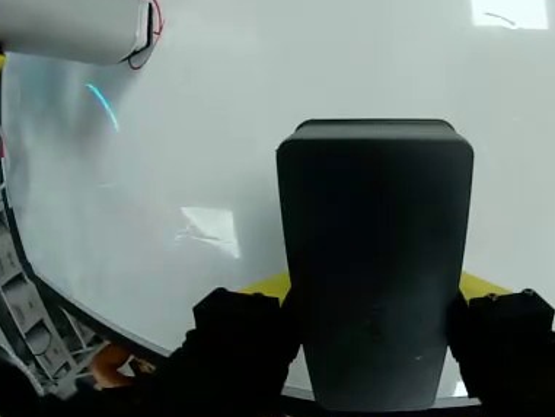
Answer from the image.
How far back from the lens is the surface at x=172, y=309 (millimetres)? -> ~275 millimetres
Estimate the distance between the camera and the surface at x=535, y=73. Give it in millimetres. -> ~104 millimetres
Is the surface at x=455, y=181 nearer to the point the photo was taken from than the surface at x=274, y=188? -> Yes
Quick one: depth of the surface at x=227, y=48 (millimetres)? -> ~171 millimetres
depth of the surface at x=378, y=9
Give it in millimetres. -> ~129 millimetres
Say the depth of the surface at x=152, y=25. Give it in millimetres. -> ~190 millimetres
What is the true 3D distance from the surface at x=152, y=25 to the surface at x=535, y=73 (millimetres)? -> ~257 millimetres
